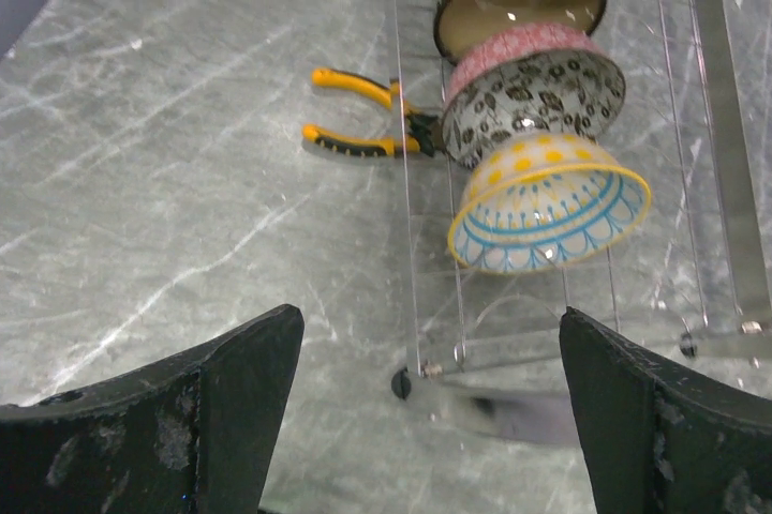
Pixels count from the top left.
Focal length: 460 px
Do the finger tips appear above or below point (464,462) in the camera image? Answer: above
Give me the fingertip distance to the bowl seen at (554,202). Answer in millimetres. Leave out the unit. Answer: 177
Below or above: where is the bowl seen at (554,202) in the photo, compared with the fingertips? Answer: above
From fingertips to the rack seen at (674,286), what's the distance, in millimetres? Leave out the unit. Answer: 347
